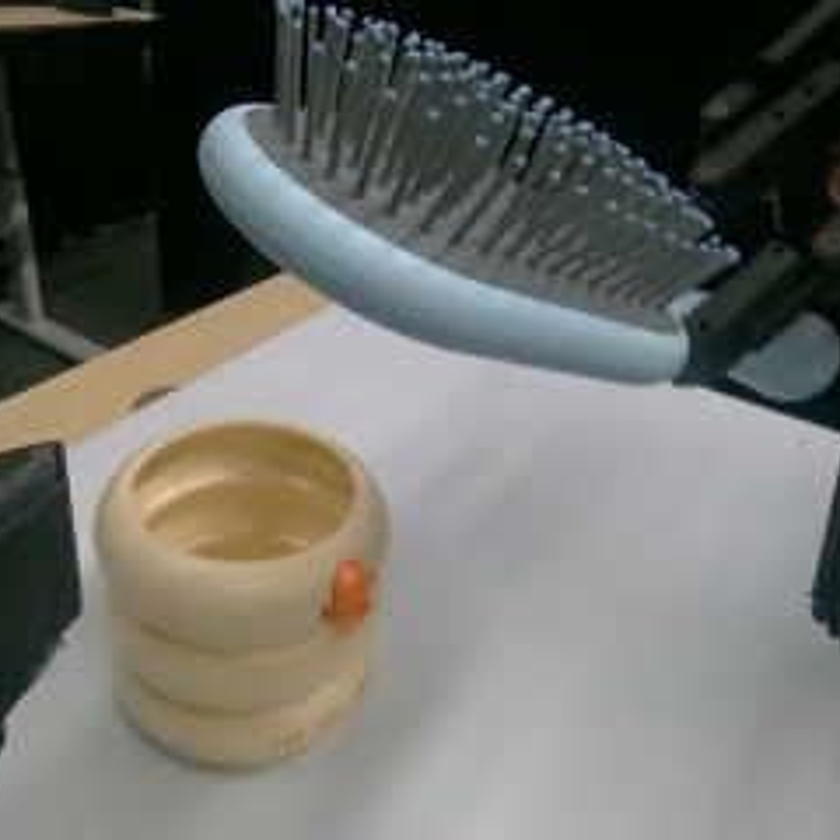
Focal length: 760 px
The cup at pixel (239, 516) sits 0.315 meters from the camera.
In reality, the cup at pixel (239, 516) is 0.086 meters wide.
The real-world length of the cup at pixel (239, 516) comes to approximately 0.126 meters.
